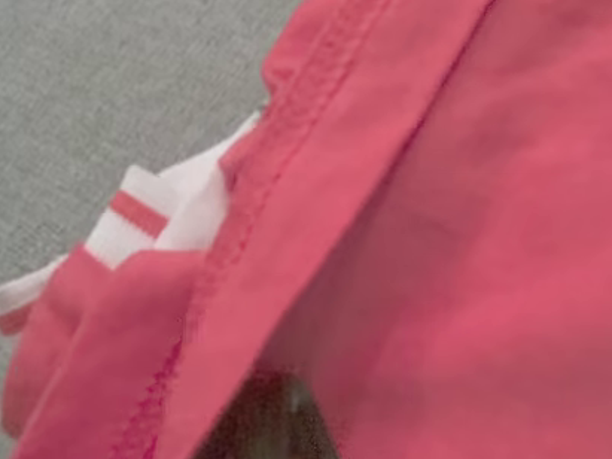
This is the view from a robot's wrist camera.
How far from the camera would you say the spot at (545, 458) is? A rough figure will do.
78 mm
How distant is the spot at (267, 304) from the spot at (227, 26)? A rough figure will do.
105 mm
Say whether the spot at (419, 455) is located less than 130 mm from the camera that shot this. Answer yes or no.
Yes
